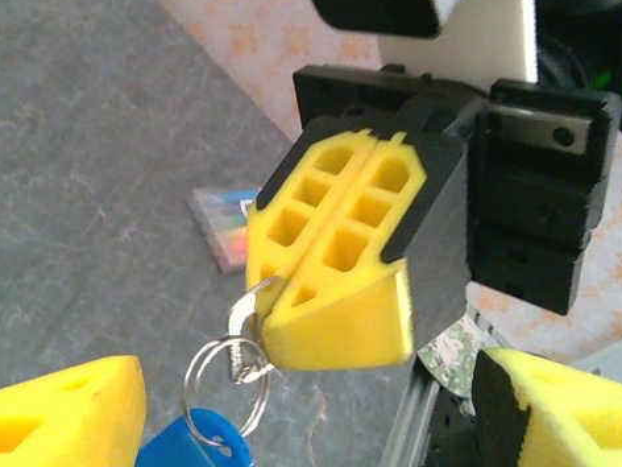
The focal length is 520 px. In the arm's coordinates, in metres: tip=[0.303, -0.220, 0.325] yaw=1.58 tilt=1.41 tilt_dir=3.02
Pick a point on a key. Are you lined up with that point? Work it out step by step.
Key: pixel (244, 325)
Spot straight below the gripper: (199, 455)
Gap right in the image ≈ -0.002 m
Gap up in the image ≈ 0.023 m
Image right, in the arm's axes = (cos(yaw), sin(yaw)) = (cos(1.58), sin(1.58)) = (-0.009, 1.000)
Image up, in the arm's axes = (-sin(yaw), cos(yaw)) = (-1.000, -0.009)
Move = gap right × image right + gap up × image up = -0.002 × (-0.009, 1.000) + 0.023 × (-1.000, -0.009) = (-0.023, -0.002) m
Target = tip + move = (0.303, -0.220) + (-0.023, -0.002) = (0.280, -0.222) m
Length of the move = √((-0.023)² + (-0.002)²) = 0.023 m
Lined up (within 0.02 m)? 0.023 ≥ 0.02, so no
